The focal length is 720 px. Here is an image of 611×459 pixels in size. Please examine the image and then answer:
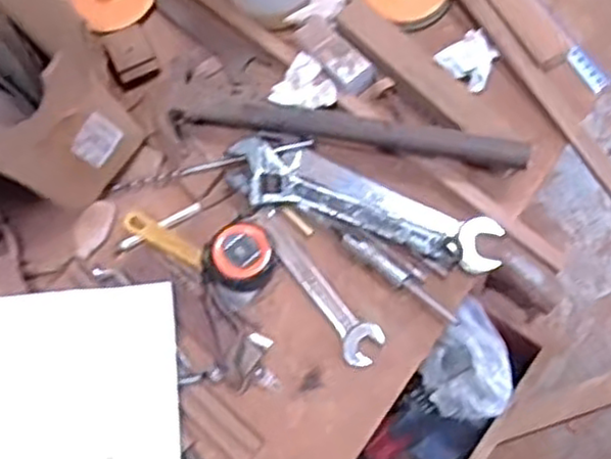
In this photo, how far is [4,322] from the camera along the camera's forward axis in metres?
0.646

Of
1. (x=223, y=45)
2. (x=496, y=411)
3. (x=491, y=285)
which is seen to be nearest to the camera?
(x=496, y=411)

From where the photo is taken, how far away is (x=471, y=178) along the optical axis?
0.683 metres

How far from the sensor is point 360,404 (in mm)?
628

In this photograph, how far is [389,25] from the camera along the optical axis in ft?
2.379

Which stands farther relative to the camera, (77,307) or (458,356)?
(458,356)

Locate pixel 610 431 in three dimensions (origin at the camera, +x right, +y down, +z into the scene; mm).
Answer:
(525, 348, 1227)

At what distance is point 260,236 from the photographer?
65.5cm

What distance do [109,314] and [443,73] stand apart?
385 mm

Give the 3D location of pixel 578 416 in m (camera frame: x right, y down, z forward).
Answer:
(0.474, 0.324, 1.237)

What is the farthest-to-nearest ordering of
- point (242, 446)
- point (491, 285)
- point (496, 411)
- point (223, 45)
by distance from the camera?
point (491, 285)
point (223, 45)
point (496, 411)
point (242, 446)

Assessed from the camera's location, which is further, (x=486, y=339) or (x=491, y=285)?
(x=491, y=285)

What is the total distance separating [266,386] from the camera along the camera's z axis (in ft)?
2.087

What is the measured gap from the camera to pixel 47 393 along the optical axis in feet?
2.061

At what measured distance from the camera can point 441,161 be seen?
0.682 m

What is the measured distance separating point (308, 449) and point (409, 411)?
149 mm

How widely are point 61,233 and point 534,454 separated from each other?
0.900 metres

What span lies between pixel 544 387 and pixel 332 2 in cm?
82.0

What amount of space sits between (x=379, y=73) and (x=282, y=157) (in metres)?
0.137

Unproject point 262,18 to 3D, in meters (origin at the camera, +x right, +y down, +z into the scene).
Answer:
(-0.045, -0.220, 0.752)

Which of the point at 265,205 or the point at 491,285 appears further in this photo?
the point at 491,285

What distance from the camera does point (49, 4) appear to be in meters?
0.578

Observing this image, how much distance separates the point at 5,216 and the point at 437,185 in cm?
42.3
